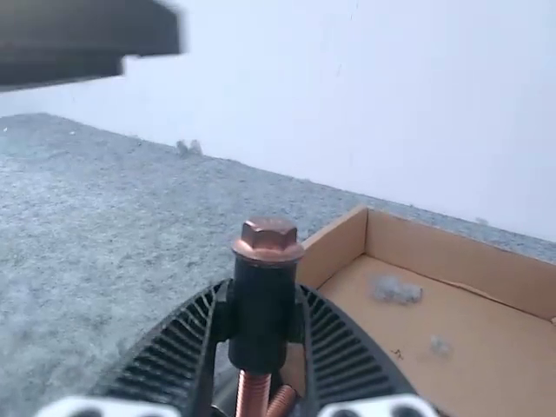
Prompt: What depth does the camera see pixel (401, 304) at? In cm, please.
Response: Roughly 26.0 centimetres.

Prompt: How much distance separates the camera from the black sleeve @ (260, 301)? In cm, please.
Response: It's roughly 10.7 centimetres from the lens.

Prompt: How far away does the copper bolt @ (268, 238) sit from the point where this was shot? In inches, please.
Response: It's 4.1 inches away.

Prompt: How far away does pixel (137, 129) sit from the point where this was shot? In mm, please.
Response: It's roughly 558 millimetres from the lens.

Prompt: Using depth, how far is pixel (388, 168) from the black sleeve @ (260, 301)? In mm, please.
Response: Straight line: 343 millimetres.

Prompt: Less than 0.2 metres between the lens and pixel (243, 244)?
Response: yes

